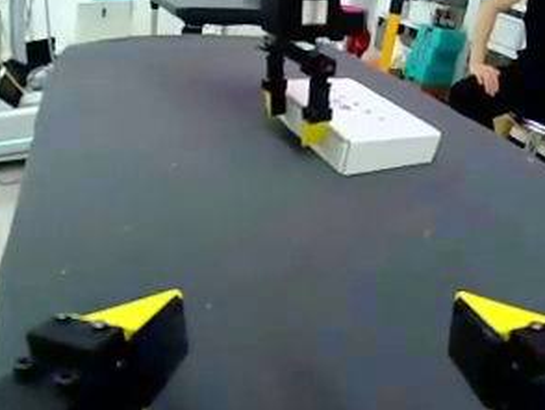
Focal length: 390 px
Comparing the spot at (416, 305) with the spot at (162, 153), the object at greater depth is the spot at (162, 153).
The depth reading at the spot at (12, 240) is 26.9 centimetres.
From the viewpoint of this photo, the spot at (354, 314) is 25.8 centimetres away.
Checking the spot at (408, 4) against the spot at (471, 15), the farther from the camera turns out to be the spot at (408, 4).
